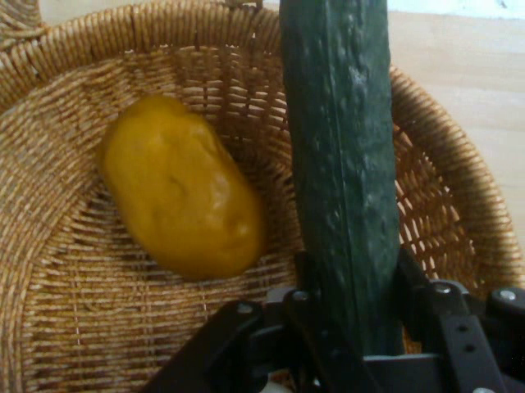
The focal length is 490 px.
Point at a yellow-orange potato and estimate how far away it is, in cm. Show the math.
Pixel: (180, 197)
Edges: (124, 111), (235, 276)
Size in pixels = √((235 - 124)² + (276 - 111)²) = 199 px
Real size ≈ 8.7 cm
Depth = focal length · real size / size in pixels = 490 · 8.7 / 199 = 21.4 cm
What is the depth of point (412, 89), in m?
0.20
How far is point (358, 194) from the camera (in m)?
0.15
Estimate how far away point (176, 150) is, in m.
0.21
